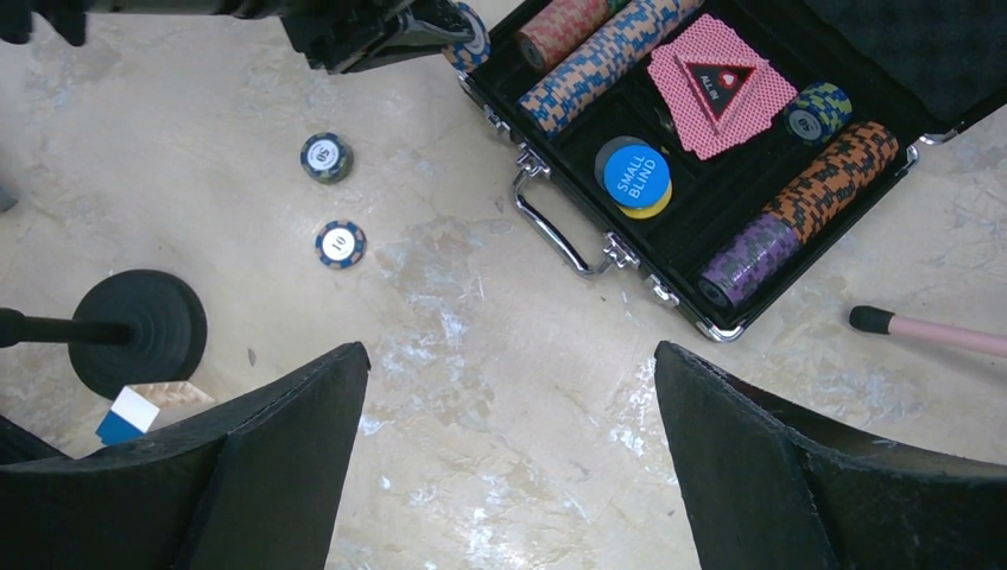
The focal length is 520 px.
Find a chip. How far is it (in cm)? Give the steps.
Pixel: (341, 242)
Edge pixels: (315, 245), (365, 245)
Span in the image = 365 - 315 = 50 px
True span ≈ 4.2 cm
Distance = focal length · true span / span in the image = 520 · 4.2 / 50 = 43.7 cm
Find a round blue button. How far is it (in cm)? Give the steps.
Pixel: (638, 172)
Edge pixels: (605, 176), (670, 176)
Span in the image = 670 - 605 = 65 px
True span ≈ 5.0 cm
Distance = focal length · true span / span in the image = 520 · 5.0 / 65 = 40.0 cm
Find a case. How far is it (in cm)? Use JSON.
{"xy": [911, 54], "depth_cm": 36.1}
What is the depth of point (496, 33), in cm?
40.8
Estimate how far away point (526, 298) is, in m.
0.413
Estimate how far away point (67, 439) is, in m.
0.419
